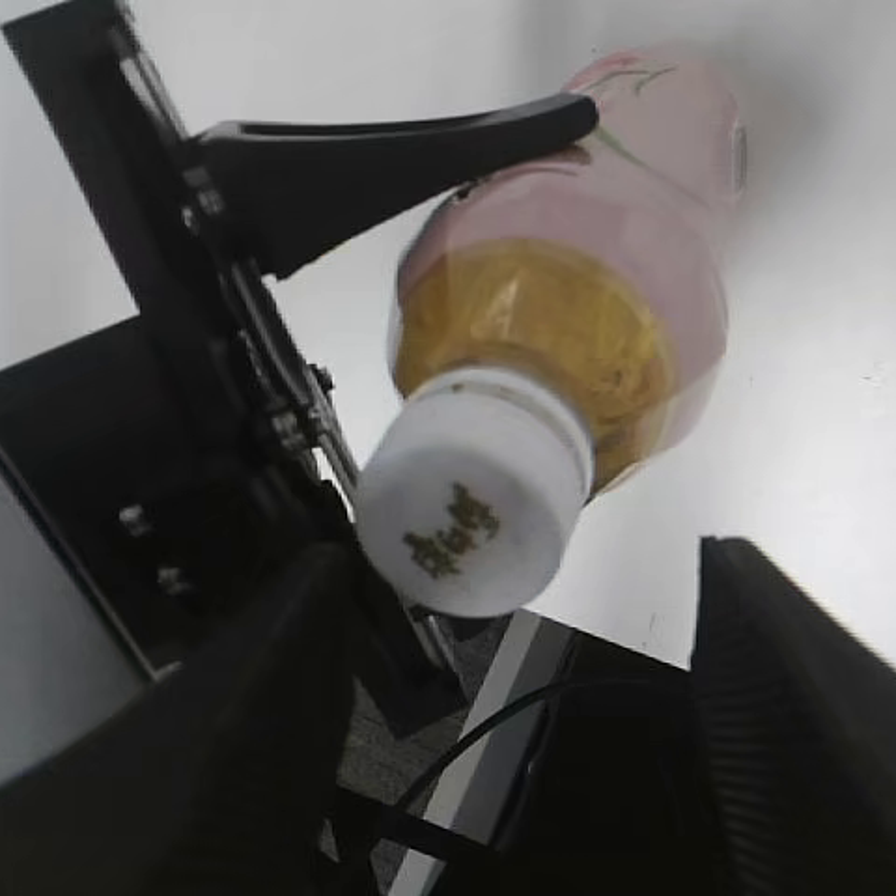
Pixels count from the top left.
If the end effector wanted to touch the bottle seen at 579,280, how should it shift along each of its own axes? 0.9 centimeters right, 3.5 centimeters up and 3.3 centimeters forward from the fingertips.
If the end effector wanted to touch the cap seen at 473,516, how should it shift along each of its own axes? 0.6 centimeters left, 1.5 centimeters up and 0.2 centimeters back from the fingertips.
